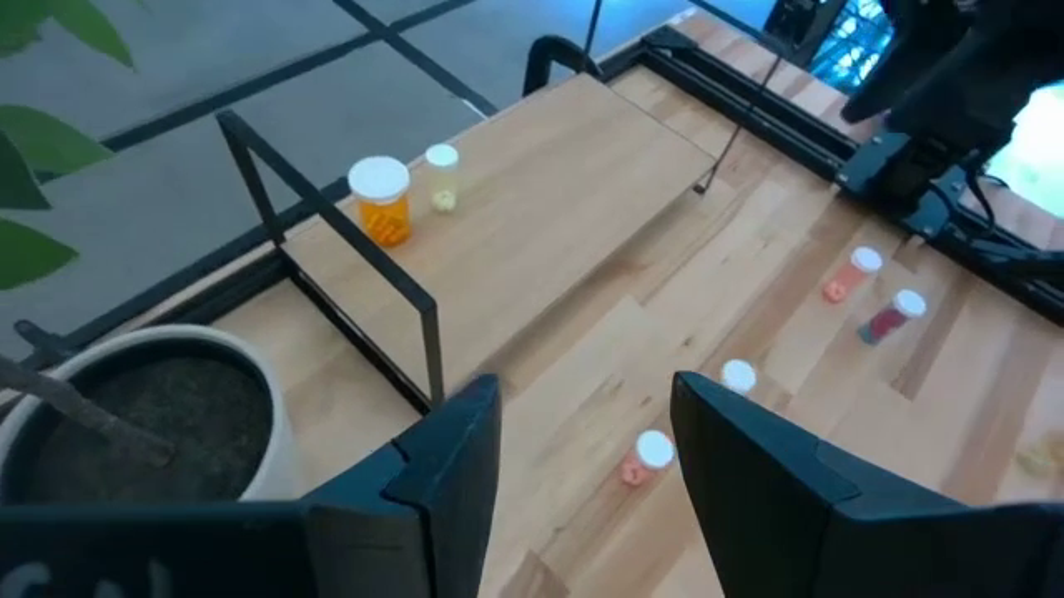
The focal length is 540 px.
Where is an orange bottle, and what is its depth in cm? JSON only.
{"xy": [378, 176], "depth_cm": 42.1}
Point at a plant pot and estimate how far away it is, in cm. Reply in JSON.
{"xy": [178, 379], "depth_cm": 30.8}
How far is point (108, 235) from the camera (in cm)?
147.1
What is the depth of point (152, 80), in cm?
182.4
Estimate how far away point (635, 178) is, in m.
0.553
